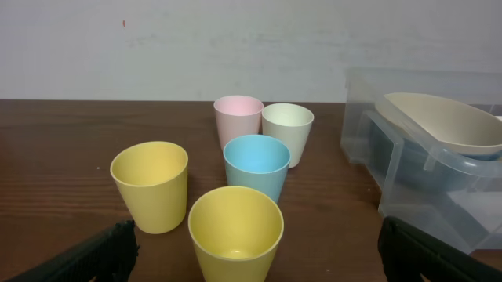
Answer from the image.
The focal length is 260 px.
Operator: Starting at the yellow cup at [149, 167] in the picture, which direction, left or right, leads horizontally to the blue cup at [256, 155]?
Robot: right
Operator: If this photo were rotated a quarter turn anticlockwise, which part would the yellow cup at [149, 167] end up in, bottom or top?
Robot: bottom
